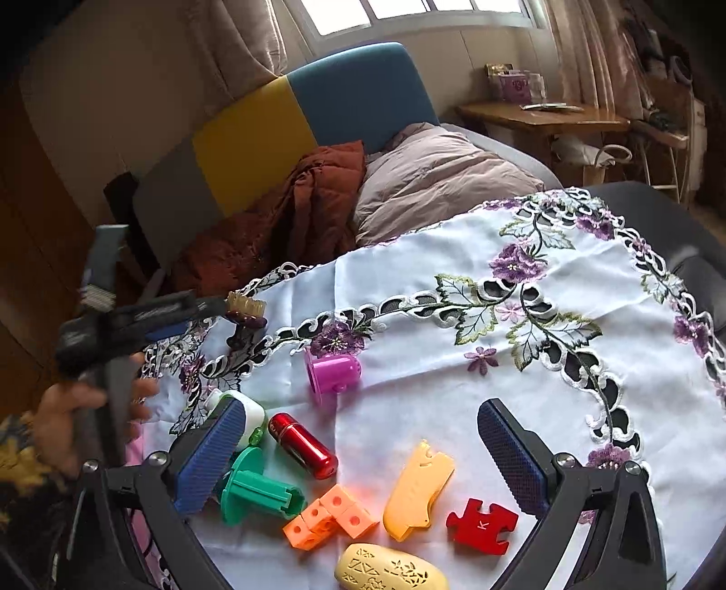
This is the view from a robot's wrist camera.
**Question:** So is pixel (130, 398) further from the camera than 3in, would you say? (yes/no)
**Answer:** yes

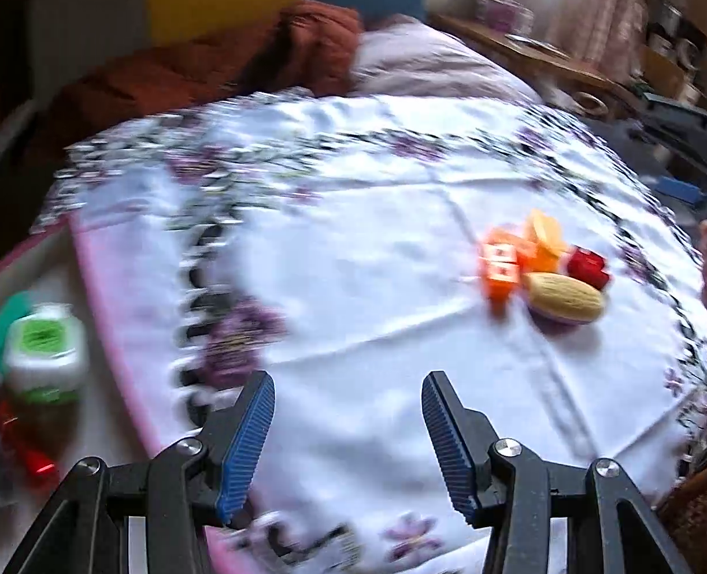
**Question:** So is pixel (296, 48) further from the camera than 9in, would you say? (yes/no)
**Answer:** yes

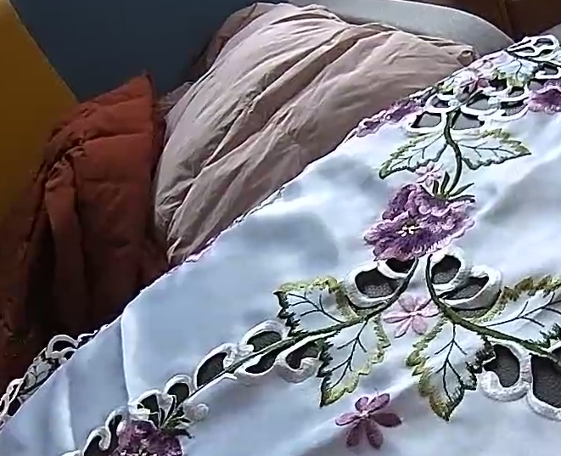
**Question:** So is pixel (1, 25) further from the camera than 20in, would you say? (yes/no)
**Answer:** yes

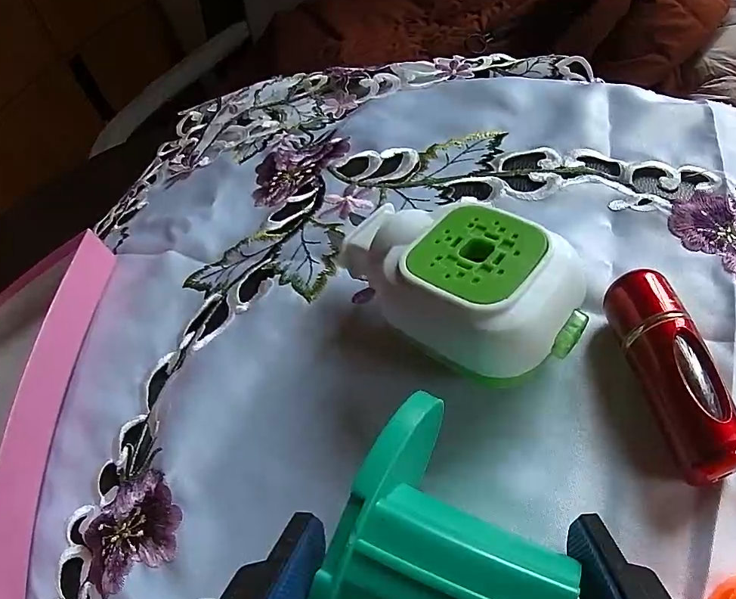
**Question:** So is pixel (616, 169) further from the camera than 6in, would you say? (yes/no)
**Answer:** yes

